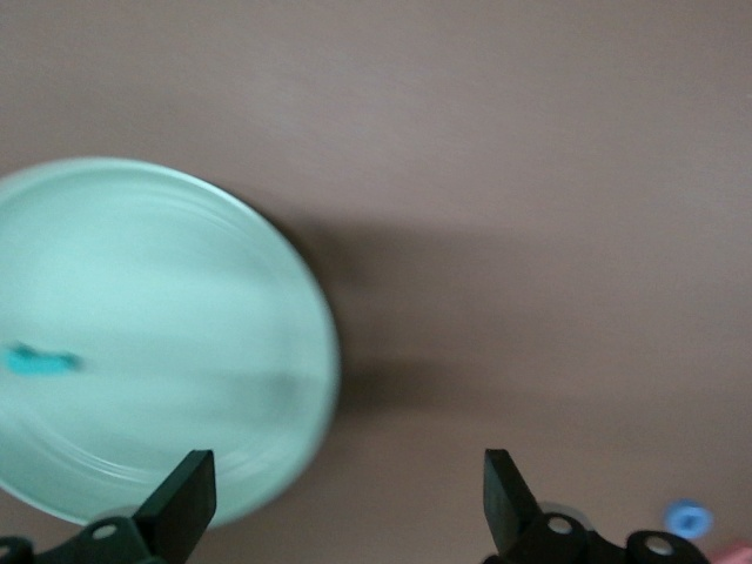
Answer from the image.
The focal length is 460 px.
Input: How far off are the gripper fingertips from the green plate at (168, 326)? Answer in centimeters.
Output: about 13.8 centimeters
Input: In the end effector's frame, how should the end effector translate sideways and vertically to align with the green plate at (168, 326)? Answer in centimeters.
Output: left by 10.4 centimeters, then up by 3.4 centimeters
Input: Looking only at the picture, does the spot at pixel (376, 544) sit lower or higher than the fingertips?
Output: lower
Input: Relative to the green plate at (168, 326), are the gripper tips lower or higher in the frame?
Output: lower
